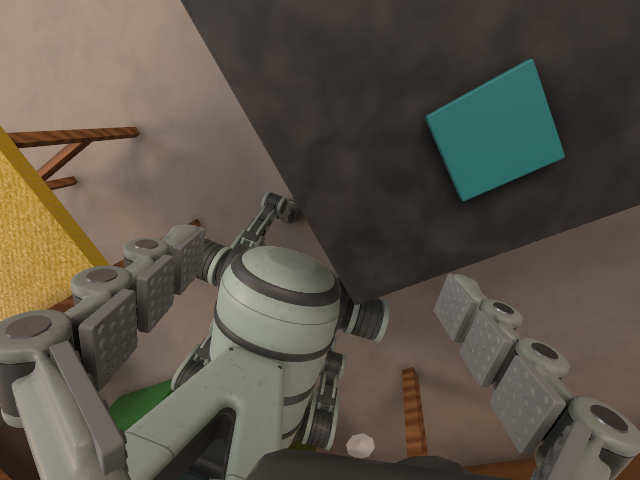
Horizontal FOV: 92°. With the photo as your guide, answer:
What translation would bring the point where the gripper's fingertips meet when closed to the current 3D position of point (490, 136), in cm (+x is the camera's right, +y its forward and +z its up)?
(14.4, 11.4, 10.4)

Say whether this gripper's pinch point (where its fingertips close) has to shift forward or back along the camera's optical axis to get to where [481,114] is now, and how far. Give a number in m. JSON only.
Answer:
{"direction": "forward", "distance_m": 0.109}

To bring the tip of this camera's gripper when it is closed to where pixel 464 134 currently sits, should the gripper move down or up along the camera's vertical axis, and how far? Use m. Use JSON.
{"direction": "up", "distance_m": 0.107}

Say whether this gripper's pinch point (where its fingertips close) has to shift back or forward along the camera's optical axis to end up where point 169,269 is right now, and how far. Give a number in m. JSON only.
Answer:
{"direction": "back", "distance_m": 0.038}

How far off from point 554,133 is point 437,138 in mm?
91

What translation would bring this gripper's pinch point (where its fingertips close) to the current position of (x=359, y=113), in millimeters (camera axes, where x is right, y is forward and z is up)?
(35, 140, 134)

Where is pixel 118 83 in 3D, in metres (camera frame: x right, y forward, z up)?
(-0.722, 1.098, 0.560)

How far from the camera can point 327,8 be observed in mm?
263

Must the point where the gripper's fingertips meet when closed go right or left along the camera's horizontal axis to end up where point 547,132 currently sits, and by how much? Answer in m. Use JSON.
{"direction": "right", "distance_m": 0.186}

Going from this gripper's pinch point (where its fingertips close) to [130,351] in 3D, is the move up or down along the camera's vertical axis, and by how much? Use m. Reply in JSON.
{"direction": "down", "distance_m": 0.019}

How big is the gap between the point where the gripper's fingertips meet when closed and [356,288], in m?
0.219

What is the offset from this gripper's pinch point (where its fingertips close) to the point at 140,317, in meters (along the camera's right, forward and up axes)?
(-0.062, -0.047, -0.011)

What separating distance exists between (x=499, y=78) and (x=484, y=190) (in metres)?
0.091

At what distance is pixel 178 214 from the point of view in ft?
4.115

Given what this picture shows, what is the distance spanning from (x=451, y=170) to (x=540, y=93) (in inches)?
3.35

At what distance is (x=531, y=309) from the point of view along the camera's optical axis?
111.1 cm

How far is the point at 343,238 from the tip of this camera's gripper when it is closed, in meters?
0.193

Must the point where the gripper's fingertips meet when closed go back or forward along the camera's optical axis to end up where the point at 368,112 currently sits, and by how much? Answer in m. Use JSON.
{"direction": "forward", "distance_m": 0.139}

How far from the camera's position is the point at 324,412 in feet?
2.672

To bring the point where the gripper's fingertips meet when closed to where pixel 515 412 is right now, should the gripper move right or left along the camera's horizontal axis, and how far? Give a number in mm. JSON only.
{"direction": "right", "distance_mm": 57}
